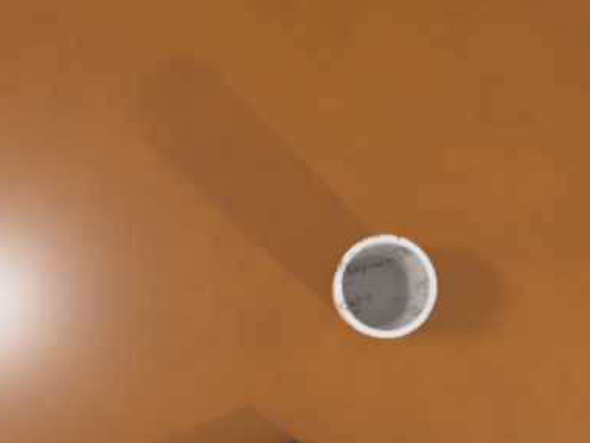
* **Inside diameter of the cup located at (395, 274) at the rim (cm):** 5.6
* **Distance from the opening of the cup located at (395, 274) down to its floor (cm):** 8.8
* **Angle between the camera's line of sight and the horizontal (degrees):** 83
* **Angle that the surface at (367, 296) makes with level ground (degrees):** 0
